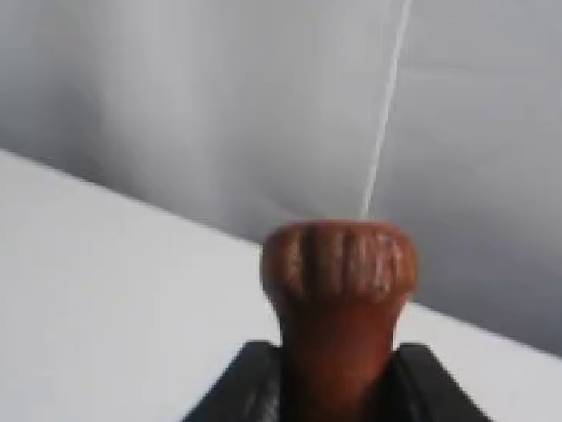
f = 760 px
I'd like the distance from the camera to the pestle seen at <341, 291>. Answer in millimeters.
roughly 106 millimeters
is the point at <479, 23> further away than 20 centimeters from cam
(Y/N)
Y
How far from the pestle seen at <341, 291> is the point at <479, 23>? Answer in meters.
roughly 0.460 meters
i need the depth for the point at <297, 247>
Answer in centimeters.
roughly 10.8 centimeters
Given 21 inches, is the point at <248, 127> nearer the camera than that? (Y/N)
N
